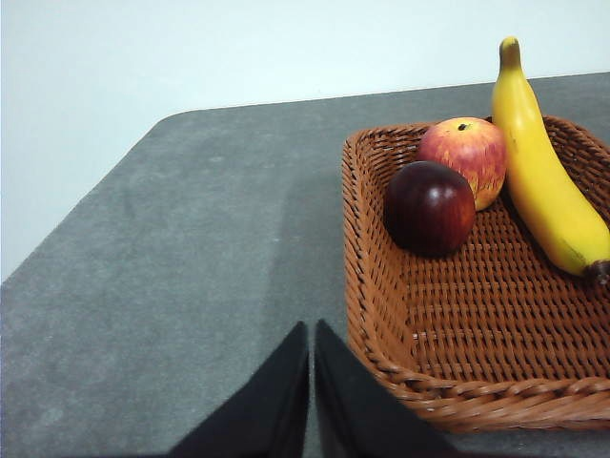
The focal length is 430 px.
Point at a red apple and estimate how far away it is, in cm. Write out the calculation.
Pixel: (469, 145)
Opposite edges: (435, 125), (502, 181)
Span in pixels = √((502 − 435)² + (181 − 125)²) = 87 px
Actual span ≈ 6.8 cm
Depth = focal length × actual span / span in pixels = 430 × 6.8 / 87 = 33.6 cm
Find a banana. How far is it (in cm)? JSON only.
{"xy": [564, 223], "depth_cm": 27.7}
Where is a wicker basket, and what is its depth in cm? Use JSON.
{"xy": [488, 339], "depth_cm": 24.8}
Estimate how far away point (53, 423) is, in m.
0.242
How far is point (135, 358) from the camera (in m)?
0.276
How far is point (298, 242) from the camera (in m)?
0.367
